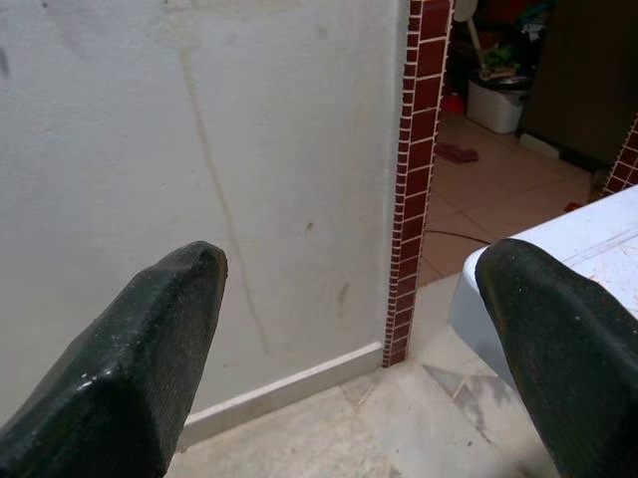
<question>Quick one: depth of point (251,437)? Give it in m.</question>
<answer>0.881</answer>
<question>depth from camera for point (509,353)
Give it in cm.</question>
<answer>8.8</answer>
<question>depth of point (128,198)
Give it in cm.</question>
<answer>55.0</answer>
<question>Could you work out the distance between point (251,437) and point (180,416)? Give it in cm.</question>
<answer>91.6</answer>
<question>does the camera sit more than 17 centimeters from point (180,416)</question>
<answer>no</answer>
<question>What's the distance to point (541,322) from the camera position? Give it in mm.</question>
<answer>75</answer>
